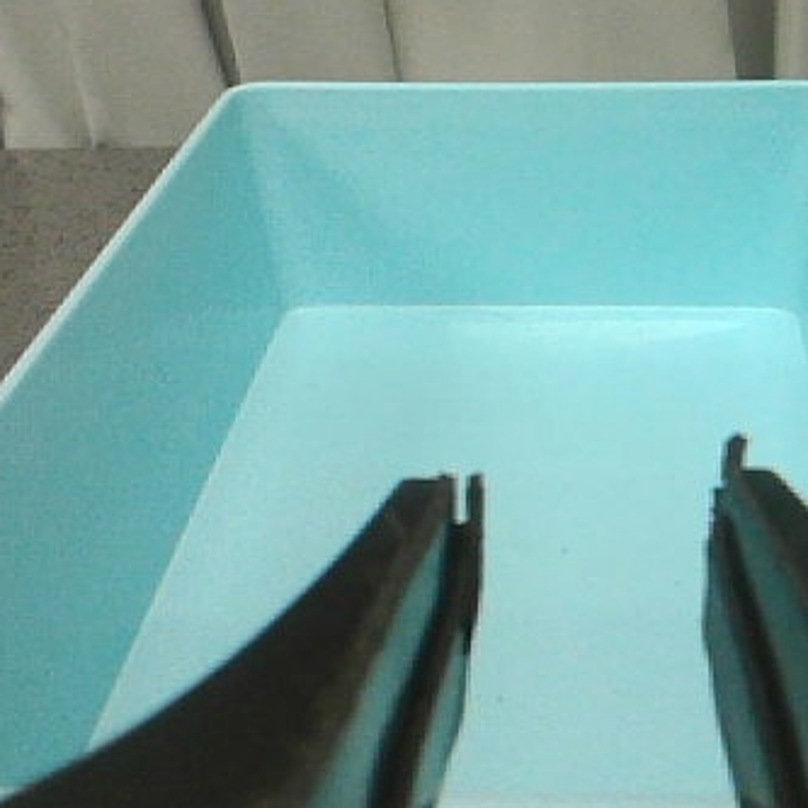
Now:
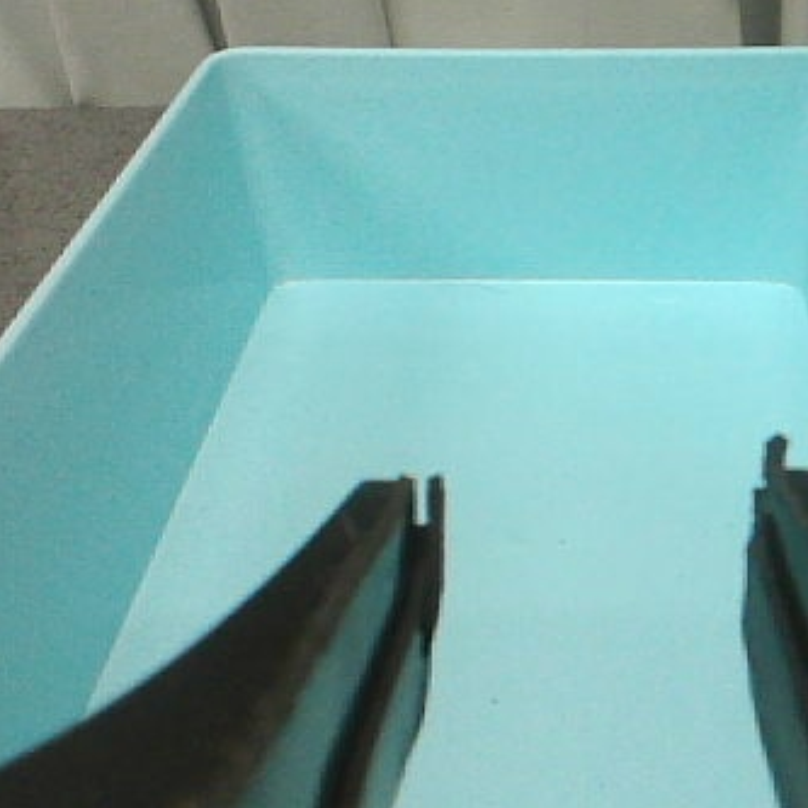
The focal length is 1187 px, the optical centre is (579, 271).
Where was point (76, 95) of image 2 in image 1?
[94, 136]
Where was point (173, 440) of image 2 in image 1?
[190, 456]
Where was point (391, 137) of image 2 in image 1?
[400, 167]
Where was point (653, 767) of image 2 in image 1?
[654, 763]
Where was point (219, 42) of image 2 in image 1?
[232, 82]
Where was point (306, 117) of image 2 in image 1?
[319, 149]
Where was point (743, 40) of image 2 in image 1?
[738, 69]
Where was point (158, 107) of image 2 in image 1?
[175, 145]
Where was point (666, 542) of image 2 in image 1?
[665, 552]
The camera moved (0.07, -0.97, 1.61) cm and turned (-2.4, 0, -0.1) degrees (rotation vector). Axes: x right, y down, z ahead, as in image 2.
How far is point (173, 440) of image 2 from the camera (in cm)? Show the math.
Same point in image 1: (190, 456)
Lens distortion: small
With the camera's turn undone = (190, 456) rotated by (2.4, 0, 0.1) degrees = (192, 405)
Disparity in y = 405 - 440 = -35 px
Pixels from centre = 405 - 271 = 134 px
Depth = (focal length * move down - pixels from centre * move ahead) / disparity = (1187 * (-0.97) - 134 * 1.61) / (-35) = (-1151.39 - 215.74) / (-35) = -1367.13 / (-35) = 39.1 cm
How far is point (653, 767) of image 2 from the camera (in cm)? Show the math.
Same point in image 1: (654, 763)
Lens distortion: small
With the camera's turn undone = (654, 763) rotated by (2.4, 0, 0.1) degrees = (652, 706)
Disparity in y = 706 - 767 = -61 px
Pixels from centre = 706 - 271 = 435 px
Depth = (focal length * move down - pixels from centre * move ahead) / disparity = (1187 * (-0.97) - 435 * 1.61) / (-61) = (-1151.39 - 700.35) / (-61) = -1851.74 / (-61) = 30.4 cm
